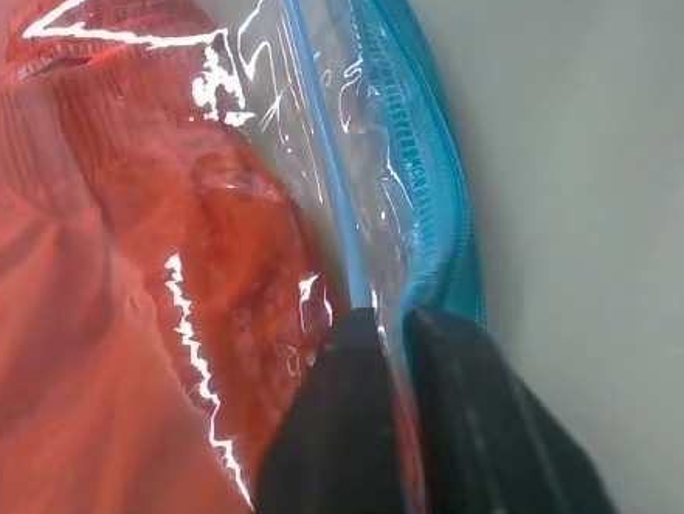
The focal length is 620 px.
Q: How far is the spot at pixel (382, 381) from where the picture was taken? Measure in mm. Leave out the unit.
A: 71
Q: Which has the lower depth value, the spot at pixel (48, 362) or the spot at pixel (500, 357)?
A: spot at pixel (500, 357)
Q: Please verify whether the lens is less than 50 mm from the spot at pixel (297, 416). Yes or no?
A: no
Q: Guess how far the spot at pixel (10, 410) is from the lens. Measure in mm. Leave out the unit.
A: 144
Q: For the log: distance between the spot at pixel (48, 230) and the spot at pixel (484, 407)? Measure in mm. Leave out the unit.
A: 130
